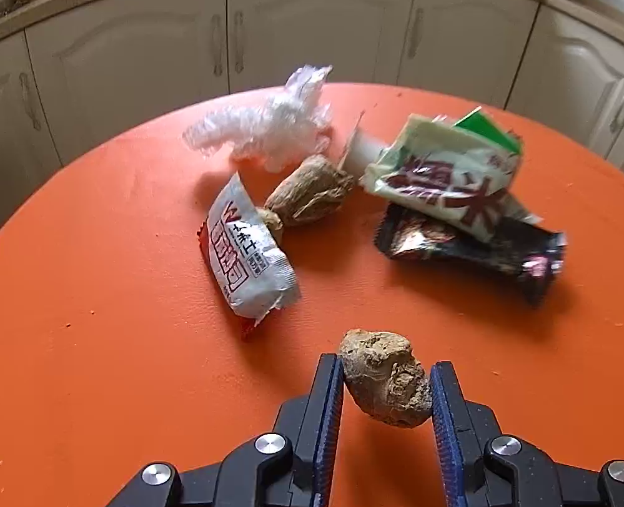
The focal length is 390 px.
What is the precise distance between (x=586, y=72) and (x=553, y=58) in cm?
12.5

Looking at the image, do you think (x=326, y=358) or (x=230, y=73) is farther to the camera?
(x=230, y=73)

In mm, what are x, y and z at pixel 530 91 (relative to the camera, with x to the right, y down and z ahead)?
(644, -513, 1013)

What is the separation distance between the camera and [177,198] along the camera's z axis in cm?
24.6

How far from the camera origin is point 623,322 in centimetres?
17.7

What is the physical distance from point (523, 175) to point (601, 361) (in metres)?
0.16

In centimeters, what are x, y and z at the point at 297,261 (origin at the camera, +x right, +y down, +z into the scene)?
(-0.8, 0.4, 20.9)

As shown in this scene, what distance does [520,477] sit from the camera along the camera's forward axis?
0.194 ft

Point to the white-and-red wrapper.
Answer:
(246, 260)

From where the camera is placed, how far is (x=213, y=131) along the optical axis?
0.810 feet

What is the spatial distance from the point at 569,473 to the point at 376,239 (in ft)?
0.53

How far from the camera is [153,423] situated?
0.489 ft

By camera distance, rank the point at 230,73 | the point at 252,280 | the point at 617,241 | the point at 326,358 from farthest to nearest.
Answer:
1. the point at 230,73
2. the point at 617,241
3. the point at 252,280
4. the point at 326,358

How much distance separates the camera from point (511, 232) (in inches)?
7.67

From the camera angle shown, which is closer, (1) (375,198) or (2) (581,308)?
(2) (581,308)

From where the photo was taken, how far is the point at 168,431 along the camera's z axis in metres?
0.15

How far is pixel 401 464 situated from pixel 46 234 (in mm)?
254

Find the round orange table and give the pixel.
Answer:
(71,366)

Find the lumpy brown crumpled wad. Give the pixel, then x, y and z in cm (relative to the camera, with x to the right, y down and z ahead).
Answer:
(383, 384), at (2.1, 3.9, 11.3)

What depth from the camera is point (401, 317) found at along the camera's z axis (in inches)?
7.29
